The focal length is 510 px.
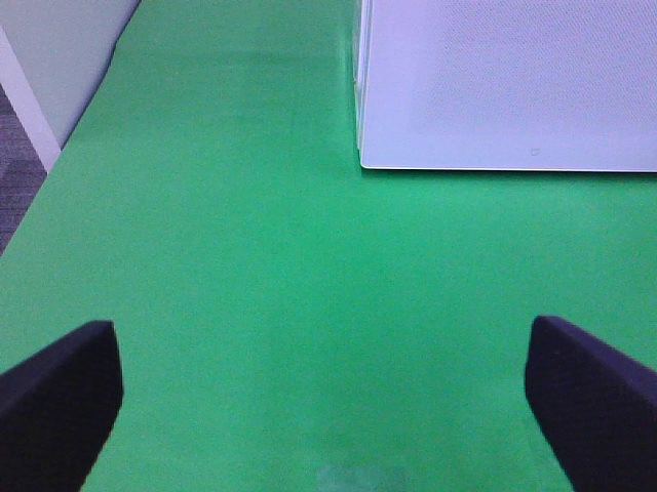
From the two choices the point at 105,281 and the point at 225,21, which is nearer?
the point at 105,281

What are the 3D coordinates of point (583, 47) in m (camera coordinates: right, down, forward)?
(0.208, -0.143, 0.414)

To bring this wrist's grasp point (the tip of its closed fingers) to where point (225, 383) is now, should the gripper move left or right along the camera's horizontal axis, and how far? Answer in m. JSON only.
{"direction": "left", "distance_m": 0.074}

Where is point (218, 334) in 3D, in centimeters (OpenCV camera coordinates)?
(-8.6, 8.8, 40.1)

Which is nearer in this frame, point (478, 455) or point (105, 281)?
point (478, 455)

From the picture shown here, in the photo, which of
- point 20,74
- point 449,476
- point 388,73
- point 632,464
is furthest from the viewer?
point 20,74

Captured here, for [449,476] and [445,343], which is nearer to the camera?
[449,476]

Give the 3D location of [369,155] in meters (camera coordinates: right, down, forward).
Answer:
(0.041, -0.066, 0.490)

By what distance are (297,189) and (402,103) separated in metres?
0.134

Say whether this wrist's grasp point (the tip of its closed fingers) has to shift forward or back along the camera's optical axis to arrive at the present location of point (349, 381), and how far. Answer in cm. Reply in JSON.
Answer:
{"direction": "forward", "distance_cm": 25.2}

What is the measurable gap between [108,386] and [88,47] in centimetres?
62.5

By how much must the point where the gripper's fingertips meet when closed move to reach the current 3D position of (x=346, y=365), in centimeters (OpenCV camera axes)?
(1.5, 7.5, 26.0)

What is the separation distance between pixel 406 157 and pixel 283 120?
0.536 feet

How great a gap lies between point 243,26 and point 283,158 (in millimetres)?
296

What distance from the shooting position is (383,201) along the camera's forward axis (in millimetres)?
494

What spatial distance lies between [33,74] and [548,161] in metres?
0.527

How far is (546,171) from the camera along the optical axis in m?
0.517

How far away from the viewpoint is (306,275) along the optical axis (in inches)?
17.20

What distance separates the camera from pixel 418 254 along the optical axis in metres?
0.449

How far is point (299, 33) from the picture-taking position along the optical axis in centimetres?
71.3

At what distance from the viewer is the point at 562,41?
411 mm

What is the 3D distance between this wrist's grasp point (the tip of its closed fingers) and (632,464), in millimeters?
63

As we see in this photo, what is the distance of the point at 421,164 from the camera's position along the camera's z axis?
50.0 centimetres

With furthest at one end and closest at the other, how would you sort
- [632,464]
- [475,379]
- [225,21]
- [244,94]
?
[225,21], [244,94], [475,379], [632,464]

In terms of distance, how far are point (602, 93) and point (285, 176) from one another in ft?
0.978

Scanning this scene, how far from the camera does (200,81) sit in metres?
0.639

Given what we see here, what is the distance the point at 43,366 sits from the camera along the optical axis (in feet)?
0.306
